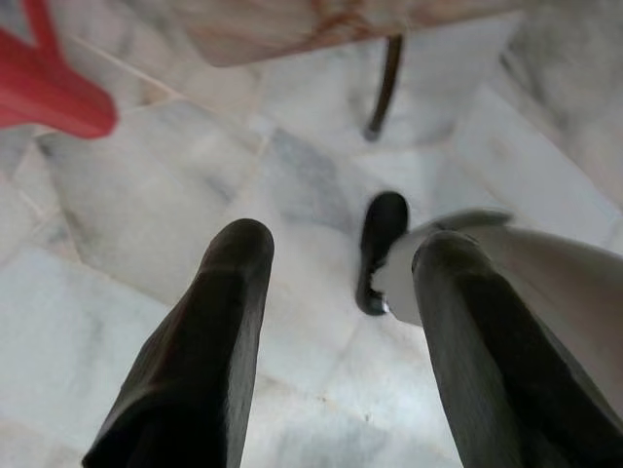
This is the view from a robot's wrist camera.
What's the depth of the surface at (304,164) in this frame? Tell me briefly.
=> Roughly 620 mm.
Depth of the surface at (106,188) from the viewer? Tell me briefly.
=> Around 623 mm.
How far is it from the surface at (375,328) over to the surface at (304,164)? Tell me briefly.
=> Best guess: 284 mm.
From this vantage point, how far off is the surface at (350,189)? Tell me briefly.
=> That's 623 mm.
What's the distance from my viewpoint to the surface at (74,368)? Tell me briefly.
=> The surface at (74,368) sits about 640 mm away.
